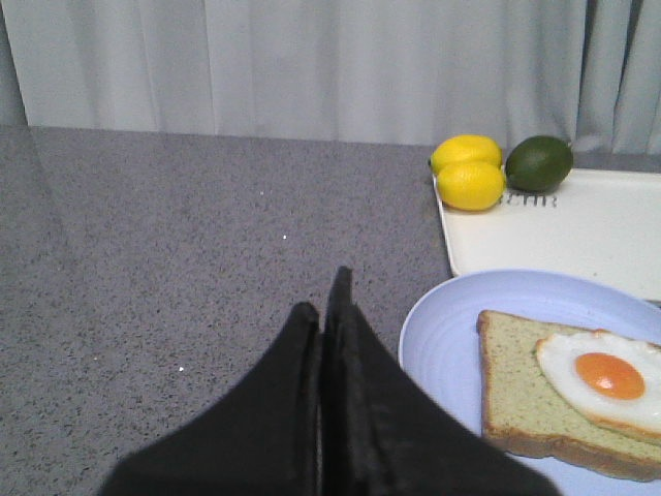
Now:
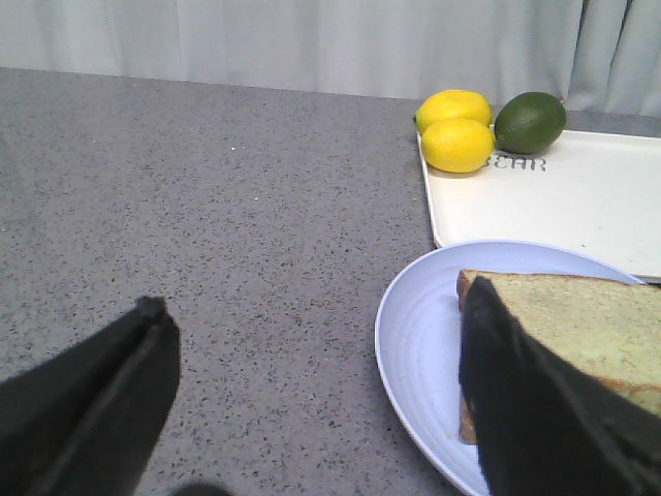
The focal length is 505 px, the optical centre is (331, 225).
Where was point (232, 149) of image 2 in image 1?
[261, 193]
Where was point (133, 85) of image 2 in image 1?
[170, 139]
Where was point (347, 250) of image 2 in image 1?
[370, 281]
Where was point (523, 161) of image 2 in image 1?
[534, 198]
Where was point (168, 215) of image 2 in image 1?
[206, 253]
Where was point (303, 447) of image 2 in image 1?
hidden
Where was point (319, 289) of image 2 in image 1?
hidden
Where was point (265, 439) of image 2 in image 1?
hidden
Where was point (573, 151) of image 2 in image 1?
[582, 188]
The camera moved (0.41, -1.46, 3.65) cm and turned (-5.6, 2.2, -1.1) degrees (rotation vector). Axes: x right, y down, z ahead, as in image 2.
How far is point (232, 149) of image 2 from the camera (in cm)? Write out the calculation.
Same point in image 1: (261, 193)
Lens distortion: small
With the camera's turn undone = (261, 193) rotated by (5.6, -2.2, 1.1) degrees = (241, 141)
Disparity in x = 241 - 232 = 9 px, too small to triangulate
Depth by eye ~ 56.0 cm
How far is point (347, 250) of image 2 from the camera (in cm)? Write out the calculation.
Same point in image 1: (370, 281)
Lens distortion: small
With the camera's turn undone = (370, 281) rotated by (5.6, -2.2, 1.1) degrees = (350, 232)
Disparity in y = 232 - 250 = -18 px
Pixels from centre = 232 - 225 = 7 px
Depth = (focal length * move down - pixels from centre * move ahead) / disparity = (505 * (-1.46) - 7 * 3.65) / (-18) = (-737.3 - 25.55) / (-18) = -762.85 / (-18) = 42.4 cm
